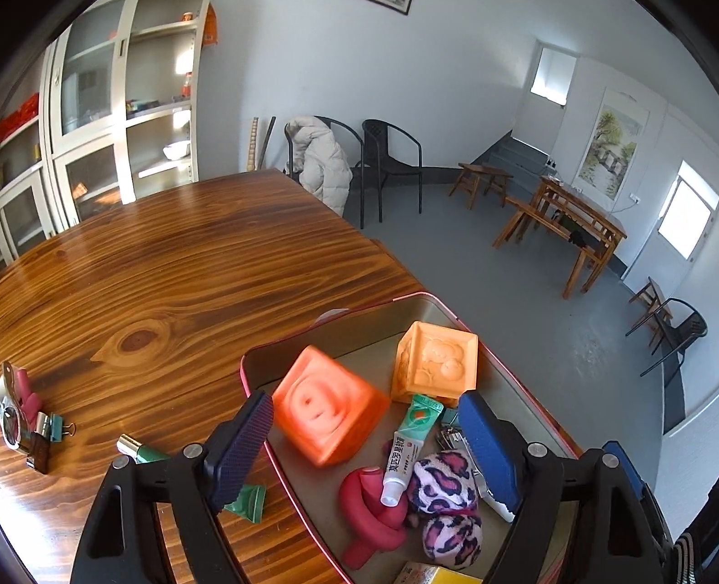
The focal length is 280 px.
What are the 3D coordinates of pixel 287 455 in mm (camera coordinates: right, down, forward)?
(-54, 119, 176)

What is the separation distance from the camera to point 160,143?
3.731ft

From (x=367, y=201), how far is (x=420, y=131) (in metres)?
1.005

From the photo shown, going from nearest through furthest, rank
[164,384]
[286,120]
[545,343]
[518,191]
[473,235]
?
[164,384] < [545,343] < [286,120] < [473,235] < [518,191]

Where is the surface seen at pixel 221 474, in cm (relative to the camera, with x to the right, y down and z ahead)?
(-3.9, 4.9, 5.8)

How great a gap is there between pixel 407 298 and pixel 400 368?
0.064 metres

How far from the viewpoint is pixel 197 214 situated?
424mm

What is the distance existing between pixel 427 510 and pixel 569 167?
4444 mm

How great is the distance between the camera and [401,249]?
1.876 meters

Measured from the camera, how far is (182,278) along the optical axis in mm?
299

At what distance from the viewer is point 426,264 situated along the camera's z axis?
1.788 meters

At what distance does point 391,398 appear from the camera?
0.734 feet

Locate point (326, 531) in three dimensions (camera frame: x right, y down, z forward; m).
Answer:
(-0.023, 0.160, 0.136)

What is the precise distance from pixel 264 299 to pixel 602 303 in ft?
10.069

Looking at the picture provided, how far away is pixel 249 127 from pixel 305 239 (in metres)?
1.690

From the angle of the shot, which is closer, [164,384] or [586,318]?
[164,384]

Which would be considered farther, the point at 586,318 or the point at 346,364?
the point at 586,318

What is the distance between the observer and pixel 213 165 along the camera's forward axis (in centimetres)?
156.1

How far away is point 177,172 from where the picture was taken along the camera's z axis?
1.235 meters

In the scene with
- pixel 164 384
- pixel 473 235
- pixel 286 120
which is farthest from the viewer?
pixel 473 235

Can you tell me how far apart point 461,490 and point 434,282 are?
5.207 feet

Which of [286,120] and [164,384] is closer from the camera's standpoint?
[164,384]

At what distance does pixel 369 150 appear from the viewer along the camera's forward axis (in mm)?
2076
